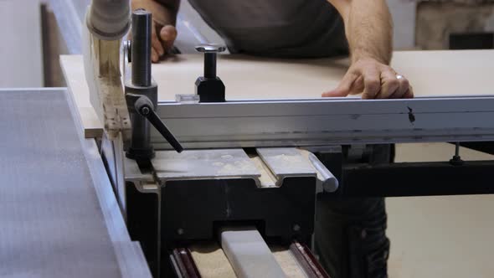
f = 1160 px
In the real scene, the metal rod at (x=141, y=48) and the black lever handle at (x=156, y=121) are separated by 12 cm, point to point.
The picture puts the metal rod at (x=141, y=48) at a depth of 190 cm.
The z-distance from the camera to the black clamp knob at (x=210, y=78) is 207 cm.
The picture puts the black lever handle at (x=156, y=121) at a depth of 188 cm.
